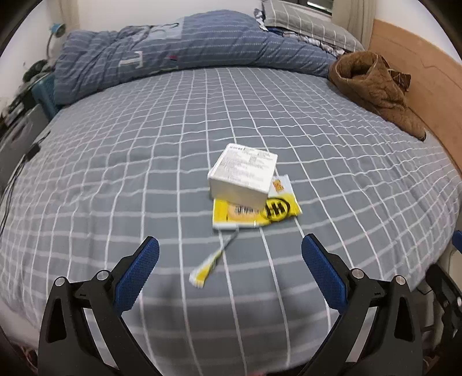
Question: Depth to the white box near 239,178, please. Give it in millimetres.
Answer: That's 200 mm.

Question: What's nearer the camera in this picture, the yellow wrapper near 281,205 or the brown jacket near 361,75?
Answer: Looks like the yellow wrapper.

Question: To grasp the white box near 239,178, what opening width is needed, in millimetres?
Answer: The white box near 239,178: about 70 mm.

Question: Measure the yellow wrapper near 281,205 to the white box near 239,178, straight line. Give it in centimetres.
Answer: Around 6.8 cm.

